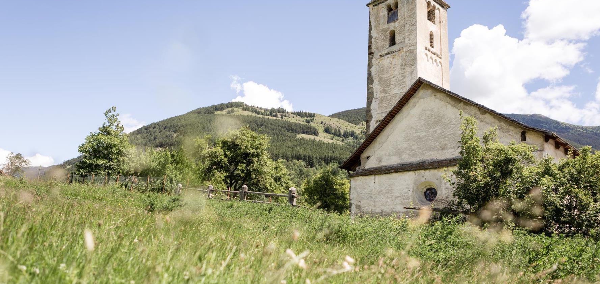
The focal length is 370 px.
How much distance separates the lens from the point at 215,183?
4195 cm

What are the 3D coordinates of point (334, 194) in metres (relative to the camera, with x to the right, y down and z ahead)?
(3.99, 6.12, 43.08)

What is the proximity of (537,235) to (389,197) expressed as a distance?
900 centimetres

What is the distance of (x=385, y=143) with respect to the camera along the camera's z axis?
763 inches

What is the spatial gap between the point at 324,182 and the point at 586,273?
3729 centimetres

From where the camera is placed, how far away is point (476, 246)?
7688 mm

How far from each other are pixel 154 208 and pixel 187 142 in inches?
1762

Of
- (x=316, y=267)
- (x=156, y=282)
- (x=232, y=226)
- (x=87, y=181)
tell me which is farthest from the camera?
(x=87, y=181)

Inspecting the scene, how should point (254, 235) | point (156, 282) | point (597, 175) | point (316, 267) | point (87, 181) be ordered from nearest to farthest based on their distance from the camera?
1. point (156, 282)
2. point (316, 267)
3. point (254, 235)
4. point (597, 175)
5. point (87, 181)

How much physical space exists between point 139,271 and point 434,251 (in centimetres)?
630

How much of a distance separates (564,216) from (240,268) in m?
10.7

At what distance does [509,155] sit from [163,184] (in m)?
22.6

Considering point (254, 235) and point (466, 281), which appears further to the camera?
point (254, 235)

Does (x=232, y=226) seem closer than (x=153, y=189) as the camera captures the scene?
Yes

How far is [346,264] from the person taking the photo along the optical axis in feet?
7.05

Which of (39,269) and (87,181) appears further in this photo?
(87,181)

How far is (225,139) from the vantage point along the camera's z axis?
1722 inches

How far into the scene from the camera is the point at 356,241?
858 cm

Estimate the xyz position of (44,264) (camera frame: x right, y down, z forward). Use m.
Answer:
(-1.63, 0.78, 2.37)

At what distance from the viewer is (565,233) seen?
10.4 meters

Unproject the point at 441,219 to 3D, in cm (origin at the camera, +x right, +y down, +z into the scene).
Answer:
(518, 284, 1371)

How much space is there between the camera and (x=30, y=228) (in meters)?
3.05

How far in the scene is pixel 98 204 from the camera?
28.5 feet
